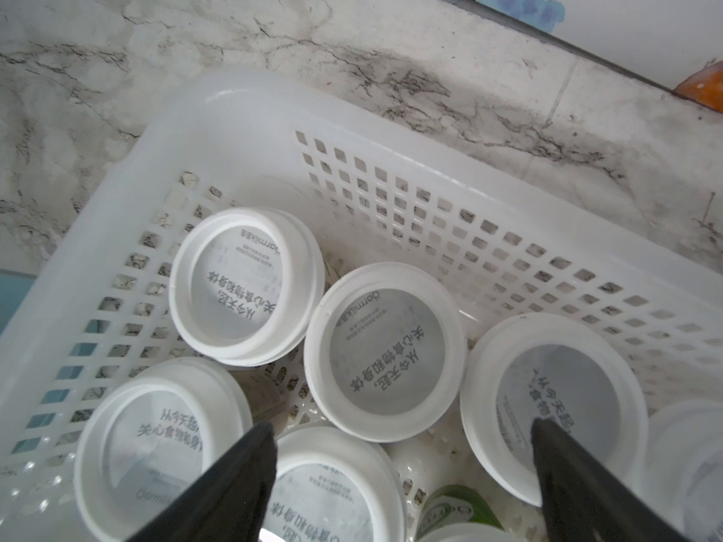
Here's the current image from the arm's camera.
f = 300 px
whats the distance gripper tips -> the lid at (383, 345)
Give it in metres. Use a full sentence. From the end effector fingertips to the lid at (383, 345) it is 0.039 m.
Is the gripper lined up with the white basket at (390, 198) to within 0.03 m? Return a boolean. False
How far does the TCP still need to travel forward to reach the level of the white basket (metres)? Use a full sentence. Moving straight along its axis, the tool tip reaches the level of the white basket after 0.081 m.
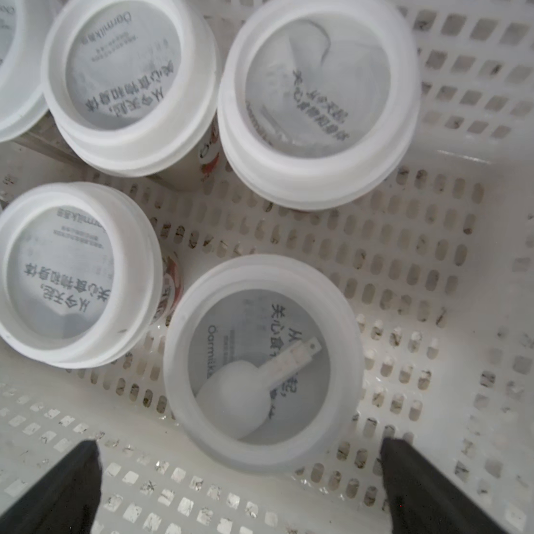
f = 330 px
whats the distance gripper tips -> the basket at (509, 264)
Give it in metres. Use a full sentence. From the end effector fingertips to the basket it is 0.159 m.
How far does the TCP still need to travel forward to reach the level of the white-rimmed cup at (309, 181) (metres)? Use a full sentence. Moving straight along its axis, the tool tip reaches the level of the white-rimmed cup at (309, 181) after 0.045 m.
